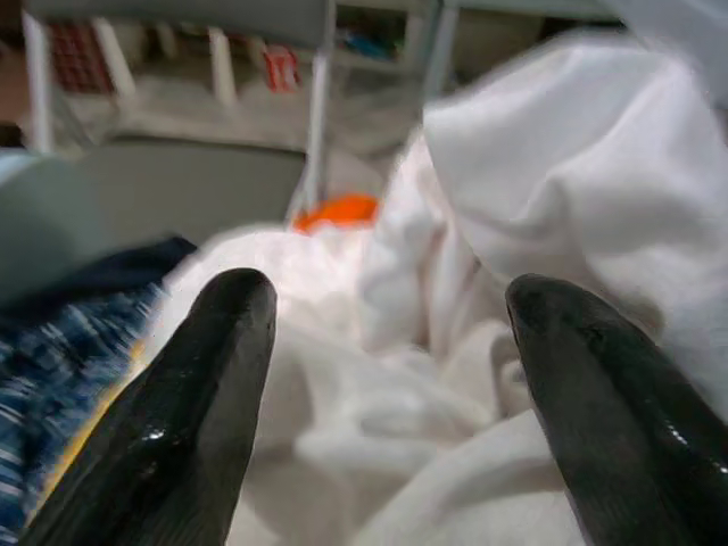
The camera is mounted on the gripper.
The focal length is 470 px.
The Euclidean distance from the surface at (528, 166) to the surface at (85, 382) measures 25 cm.
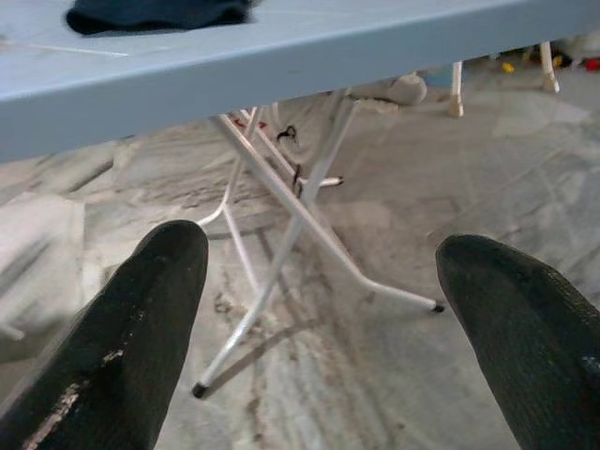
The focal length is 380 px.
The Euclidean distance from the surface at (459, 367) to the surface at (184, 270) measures 89 cm.
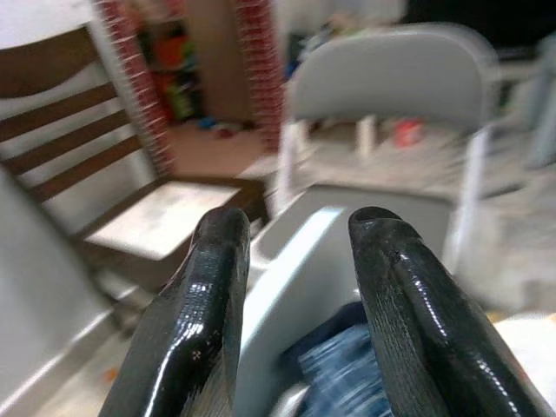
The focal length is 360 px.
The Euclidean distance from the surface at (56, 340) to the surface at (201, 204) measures 59 cm.
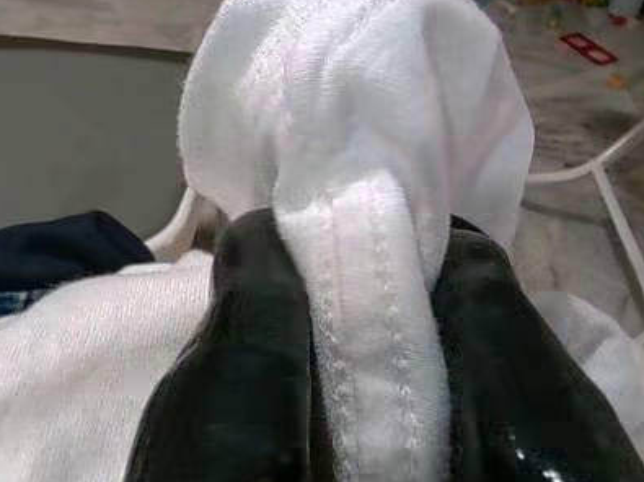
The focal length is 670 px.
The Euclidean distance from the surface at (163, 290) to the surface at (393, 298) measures 6 cm.
